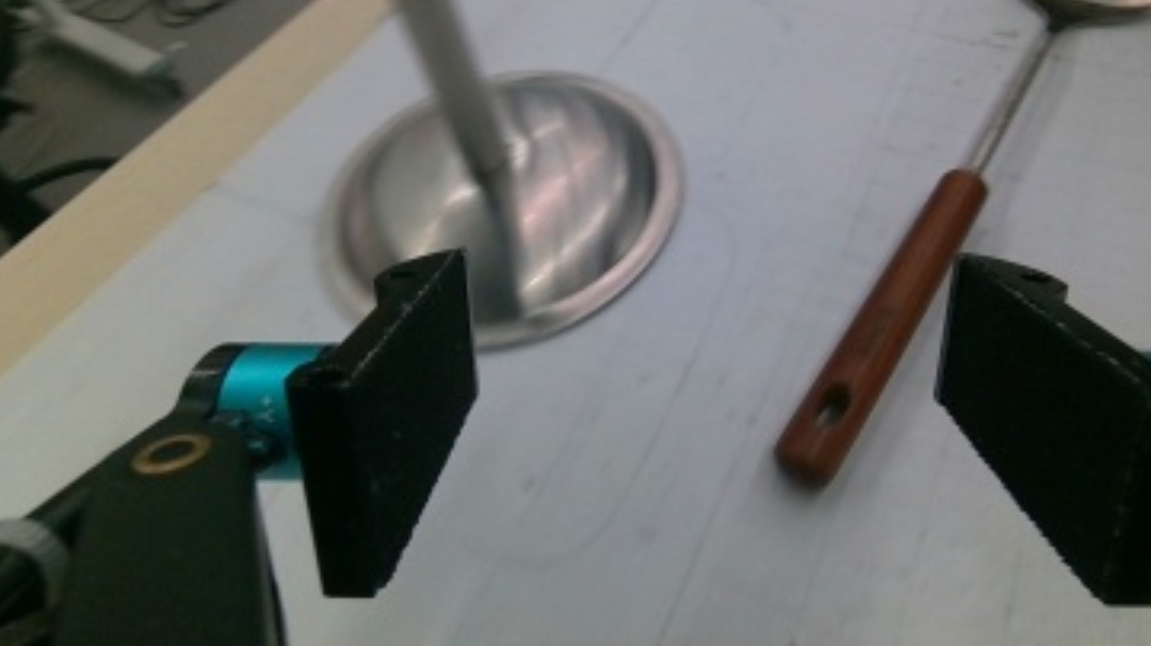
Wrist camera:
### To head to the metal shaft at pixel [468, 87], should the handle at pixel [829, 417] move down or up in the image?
up

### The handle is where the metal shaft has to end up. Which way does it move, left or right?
right

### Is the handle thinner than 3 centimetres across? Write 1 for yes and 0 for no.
1

